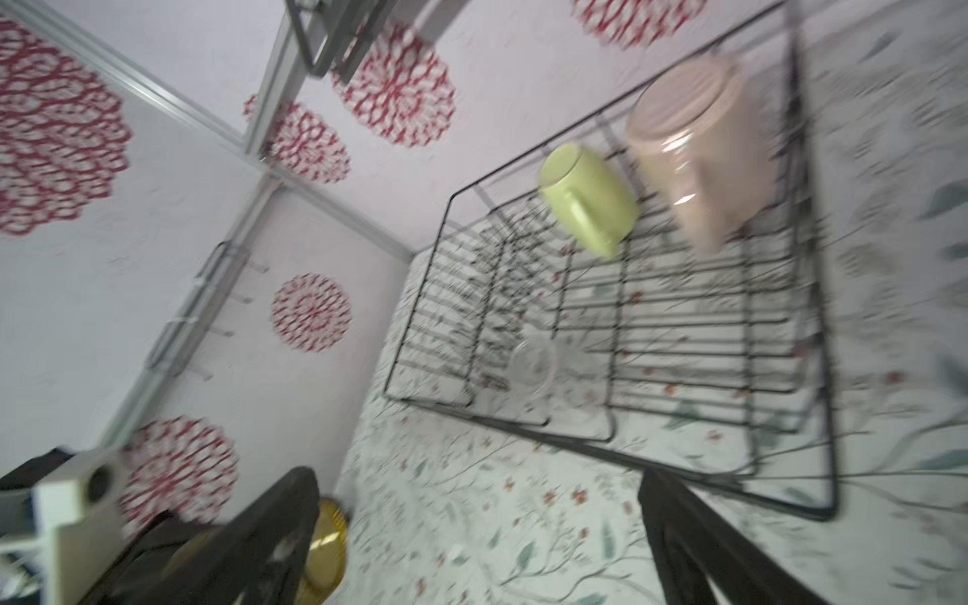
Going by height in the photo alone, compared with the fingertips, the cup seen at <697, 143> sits higher.
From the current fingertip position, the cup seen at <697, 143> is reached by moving 161 millimeters to the right, 68 millimeters up and 202 millimeters forward.
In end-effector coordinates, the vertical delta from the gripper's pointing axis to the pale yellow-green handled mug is 13 millimeters up.
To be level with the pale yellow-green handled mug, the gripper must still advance 291 millimeters.
